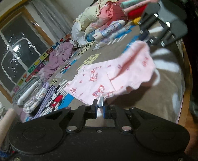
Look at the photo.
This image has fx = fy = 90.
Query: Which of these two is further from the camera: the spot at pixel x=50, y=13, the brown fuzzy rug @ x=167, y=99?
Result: the spot at pixel x=50, y=13
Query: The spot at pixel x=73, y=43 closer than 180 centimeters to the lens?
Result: yes
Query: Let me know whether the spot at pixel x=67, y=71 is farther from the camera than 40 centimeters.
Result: yes
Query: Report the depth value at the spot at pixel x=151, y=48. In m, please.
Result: 0.237 meters
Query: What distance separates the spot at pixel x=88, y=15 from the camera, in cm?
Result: 77.9 centimeters
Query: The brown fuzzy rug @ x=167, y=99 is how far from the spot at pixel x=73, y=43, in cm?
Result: 160.0 centimeters
